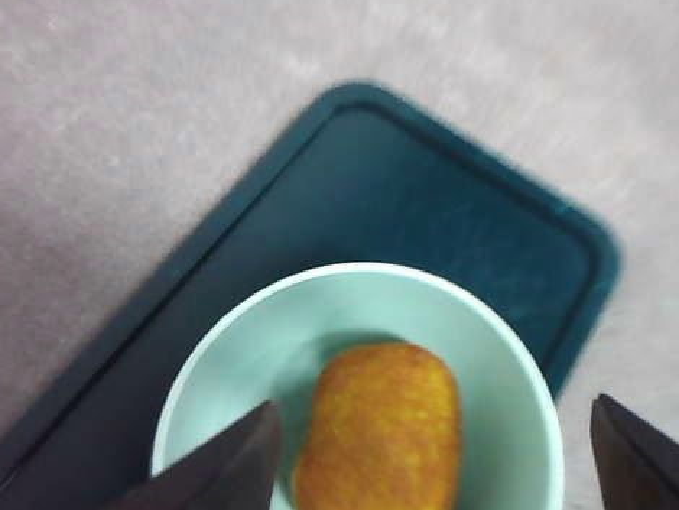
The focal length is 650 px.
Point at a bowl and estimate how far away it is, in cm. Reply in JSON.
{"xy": [269, 348], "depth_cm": 23.4}
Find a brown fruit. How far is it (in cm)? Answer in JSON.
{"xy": [377, 467], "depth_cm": 20.5}
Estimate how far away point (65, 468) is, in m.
0.231
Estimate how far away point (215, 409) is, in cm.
21.6
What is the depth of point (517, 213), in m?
0.304
